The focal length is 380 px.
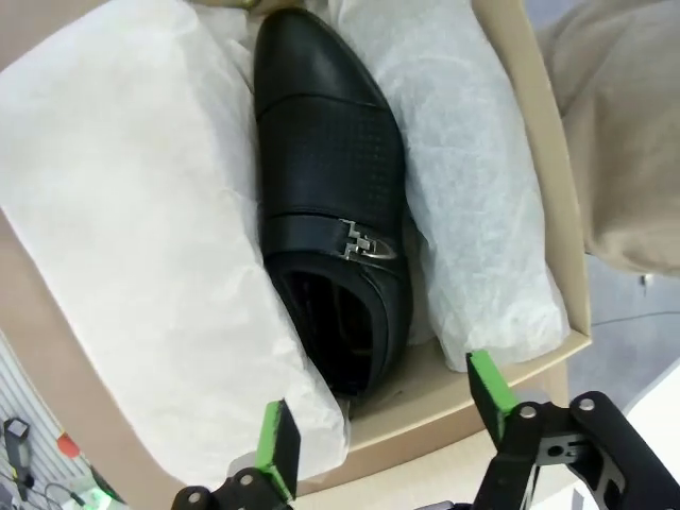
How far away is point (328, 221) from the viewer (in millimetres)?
211

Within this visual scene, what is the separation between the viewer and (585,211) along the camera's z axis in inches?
13.60

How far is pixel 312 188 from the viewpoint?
0.210m

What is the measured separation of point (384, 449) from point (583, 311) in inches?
7.65

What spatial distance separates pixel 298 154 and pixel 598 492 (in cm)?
20.7

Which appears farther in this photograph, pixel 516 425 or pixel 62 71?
pixel 62 71

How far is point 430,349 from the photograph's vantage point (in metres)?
0.297

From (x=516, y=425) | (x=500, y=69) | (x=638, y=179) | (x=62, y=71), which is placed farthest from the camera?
(x=638, y=179)

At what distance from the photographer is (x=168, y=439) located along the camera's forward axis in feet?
0.798

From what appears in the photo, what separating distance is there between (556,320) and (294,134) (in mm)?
214

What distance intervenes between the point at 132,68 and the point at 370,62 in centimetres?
14.2

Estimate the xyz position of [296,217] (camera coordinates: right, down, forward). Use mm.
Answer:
(-29, -32, 211)

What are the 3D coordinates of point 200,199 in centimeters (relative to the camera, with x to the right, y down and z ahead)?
(-8.1, -4.2, 19.7)

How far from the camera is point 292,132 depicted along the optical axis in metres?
0.207

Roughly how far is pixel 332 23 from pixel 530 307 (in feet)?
0.753

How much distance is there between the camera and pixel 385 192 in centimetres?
22.1

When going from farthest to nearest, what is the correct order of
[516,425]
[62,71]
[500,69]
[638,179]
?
[638,179] → [500,69] → [62,71] → [516,425]

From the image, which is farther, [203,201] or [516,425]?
[203,201]

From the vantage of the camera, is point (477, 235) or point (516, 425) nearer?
point (516, 425)

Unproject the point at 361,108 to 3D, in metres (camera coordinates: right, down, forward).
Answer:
(0.008, -0.096, 0.208)

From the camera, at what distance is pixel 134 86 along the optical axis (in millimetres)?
171

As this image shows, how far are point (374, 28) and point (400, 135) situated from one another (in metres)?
0.074

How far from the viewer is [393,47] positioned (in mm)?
209
